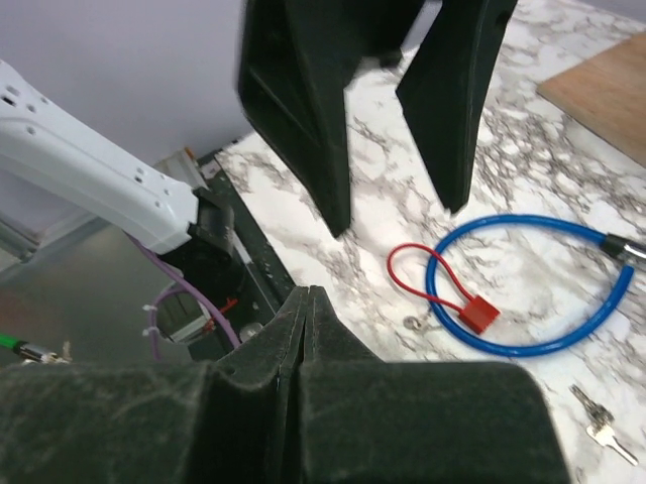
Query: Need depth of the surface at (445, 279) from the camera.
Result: 47.6 centimetres
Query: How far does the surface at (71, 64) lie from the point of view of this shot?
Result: 51.3 centimetres
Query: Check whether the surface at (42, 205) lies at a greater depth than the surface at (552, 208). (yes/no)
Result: Yes
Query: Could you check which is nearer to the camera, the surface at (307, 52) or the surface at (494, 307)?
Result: The surface at (307, 52)
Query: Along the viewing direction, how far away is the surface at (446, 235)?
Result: 50.0 centimetres
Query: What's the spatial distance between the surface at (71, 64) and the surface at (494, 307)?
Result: 60.5 centimetres
